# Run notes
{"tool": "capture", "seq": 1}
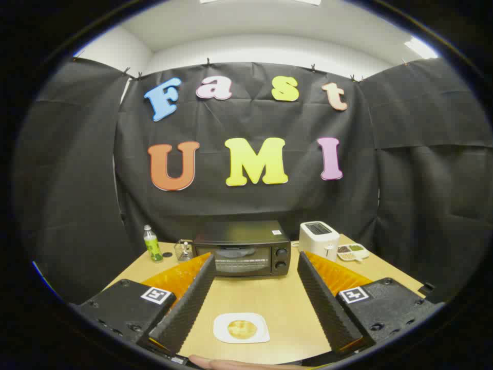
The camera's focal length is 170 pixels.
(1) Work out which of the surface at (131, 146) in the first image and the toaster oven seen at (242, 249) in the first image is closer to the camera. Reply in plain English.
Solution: Of the toaster oven seen at (242, 249) in the first image and the surface at (131, 146) in the first image, the one nearer the lens is the toaster oven seen at (242, 249) in the first image.
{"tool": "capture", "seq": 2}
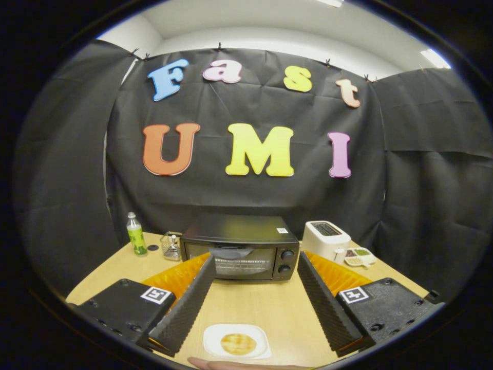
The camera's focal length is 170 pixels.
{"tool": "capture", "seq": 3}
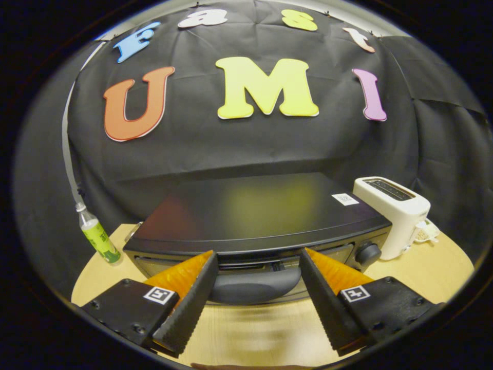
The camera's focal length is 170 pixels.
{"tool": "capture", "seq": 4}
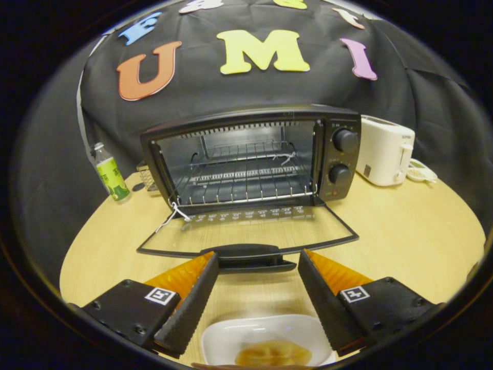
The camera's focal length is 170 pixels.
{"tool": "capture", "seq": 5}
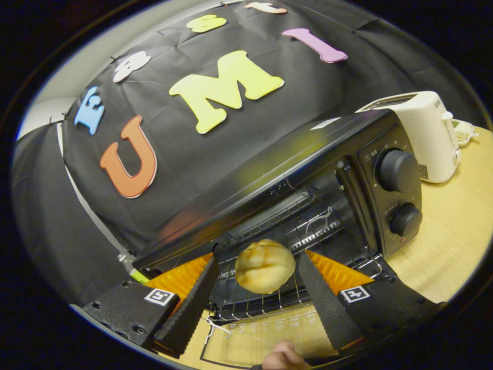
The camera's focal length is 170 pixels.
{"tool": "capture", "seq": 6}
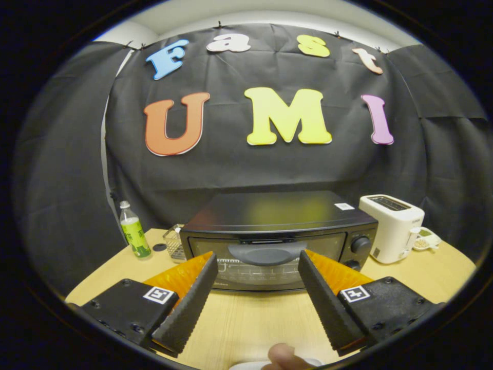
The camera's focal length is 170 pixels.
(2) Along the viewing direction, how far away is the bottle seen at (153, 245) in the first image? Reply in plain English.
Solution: The camera is separated from the bottle seen at (153, 245) in the first image by 23.6 inches.
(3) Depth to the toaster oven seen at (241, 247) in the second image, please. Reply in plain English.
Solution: The toaster oven seen at (241, 247) in the second image is at a depth of 15.9 inches.
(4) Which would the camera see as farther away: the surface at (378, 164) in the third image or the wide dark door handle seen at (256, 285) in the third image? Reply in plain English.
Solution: Between the surface at (378, 164) in the third image and the wide dark door handle seen at (256, 285) in the third image, the object deeper in the scene is the surface at (378, 164) in the third image.
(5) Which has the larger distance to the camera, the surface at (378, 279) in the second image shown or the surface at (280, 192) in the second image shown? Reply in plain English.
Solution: When the surface at (378, 279) in the second image shown and the surface at (280, 192) in the second image shown are compared by camera distance, the farther is the surface at (280, 192) in the second image shown.
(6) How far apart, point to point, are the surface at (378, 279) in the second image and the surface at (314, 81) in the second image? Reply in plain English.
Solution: As the crow flies, the surface at (378, 279) in the second image to the surface at (314, 81) in the second image is 52.6 inches.
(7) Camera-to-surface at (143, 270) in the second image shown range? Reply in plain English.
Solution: From where the picture was taken, the surface at (143, 270) in the second image shown is about 17.3 inches away.
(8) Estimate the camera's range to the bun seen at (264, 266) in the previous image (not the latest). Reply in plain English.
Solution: In camera coordinates, the bun seen at (264, 266) in the previous image (not the latest) has a depth of 5.2 inches.
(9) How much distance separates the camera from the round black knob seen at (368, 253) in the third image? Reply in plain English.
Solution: The range from the camera to the round black knob seen at (368, 253) in the third image is 5.6 inches.
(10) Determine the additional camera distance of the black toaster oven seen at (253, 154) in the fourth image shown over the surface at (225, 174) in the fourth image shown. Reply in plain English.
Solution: Subtracting the depth of the surface at (225, 174) in the fourth image shown from that of the black toaster oven seen at (253, 154) in the fourth image shown gives 3.1 inches.
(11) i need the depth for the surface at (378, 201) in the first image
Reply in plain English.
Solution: In camera coordinates, the surface at (378, 201) in the first image has a depth of 37.0 inches.
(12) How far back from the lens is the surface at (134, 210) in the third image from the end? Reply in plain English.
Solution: Measured from the camera, the surface at (134, 210) in the third image from the end is 14.0 inches away.
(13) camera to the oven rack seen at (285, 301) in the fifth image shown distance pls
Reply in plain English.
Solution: From where the picture was taken, the oven rack seen at (285, 301) in the fifth image shown is about 6.0 inches away.
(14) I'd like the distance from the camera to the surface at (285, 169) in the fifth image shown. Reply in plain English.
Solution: Relative to the camera, the surface at (285, 169) in the fifth image shown sits at a depth of 3.9 inches.
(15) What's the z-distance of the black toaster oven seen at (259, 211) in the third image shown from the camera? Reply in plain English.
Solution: The distance between the camera and the black toaster oven seen at (259, 211) in the third image shown comes out to 8.2 inches.
